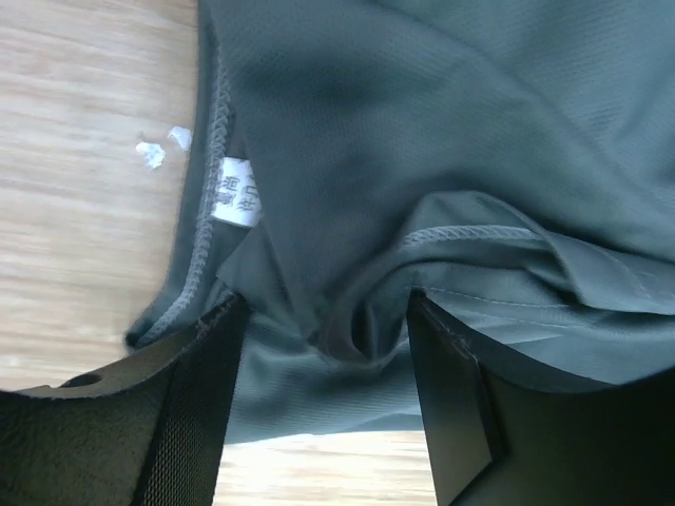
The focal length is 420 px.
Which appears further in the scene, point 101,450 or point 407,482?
point 407,482

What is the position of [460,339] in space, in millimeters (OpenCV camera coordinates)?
(30, 21, 100)

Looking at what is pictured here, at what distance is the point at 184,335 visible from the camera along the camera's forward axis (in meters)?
0.103

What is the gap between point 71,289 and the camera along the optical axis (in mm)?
143

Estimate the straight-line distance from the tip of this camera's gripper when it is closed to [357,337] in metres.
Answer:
0.016

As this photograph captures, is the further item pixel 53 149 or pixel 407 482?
pixel 407 482

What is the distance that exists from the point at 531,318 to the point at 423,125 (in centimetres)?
8.3

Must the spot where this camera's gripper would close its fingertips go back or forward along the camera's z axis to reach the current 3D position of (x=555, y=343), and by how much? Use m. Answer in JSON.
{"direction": "forward", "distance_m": 0.022}

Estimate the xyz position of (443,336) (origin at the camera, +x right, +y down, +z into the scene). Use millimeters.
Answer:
(27, 21, 105)

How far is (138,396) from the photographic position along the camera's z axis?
0.220ft

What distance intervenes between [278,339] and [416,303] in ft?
0.177

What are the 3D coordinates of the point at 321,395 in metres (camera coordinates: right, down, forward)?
(-0.007, 0.056, 0.165)

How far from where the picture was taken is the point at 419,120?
0.125 meters

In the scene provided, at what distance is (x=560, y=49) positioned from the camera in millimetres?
117

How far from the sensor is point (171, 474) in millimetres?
80

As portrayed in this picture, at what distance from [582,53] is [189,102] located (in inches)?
4.47

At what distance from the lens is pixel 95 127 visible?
0.390 feet

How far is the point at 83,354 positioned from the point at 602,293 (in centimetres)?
19.3

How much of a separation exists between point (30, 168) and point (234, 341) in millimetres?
80

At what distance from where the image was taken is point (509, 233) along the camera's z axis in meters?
0.143

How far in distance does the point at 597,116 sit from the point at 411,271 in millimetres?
75

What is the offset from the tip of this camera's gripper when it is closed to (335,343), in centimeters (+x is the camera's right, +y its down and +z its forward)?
(0.2, 1.3, 0.0)

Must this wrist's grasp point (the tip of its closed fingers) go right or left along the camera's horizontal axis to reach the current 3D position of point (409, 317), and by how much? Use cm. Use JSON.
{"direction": "right", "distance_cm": 2.8}

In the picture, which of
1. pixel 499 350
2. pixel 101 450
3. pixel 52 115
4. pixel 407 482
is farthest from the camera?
pixel 407 482

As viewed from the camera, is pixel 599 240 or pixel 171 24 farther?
pixel 599 240

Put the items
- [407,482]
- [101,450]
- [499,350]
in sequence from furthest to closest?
1. [407,482]
2. [499,350]
3. [101,450]

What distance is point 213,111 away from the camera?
0.118 m
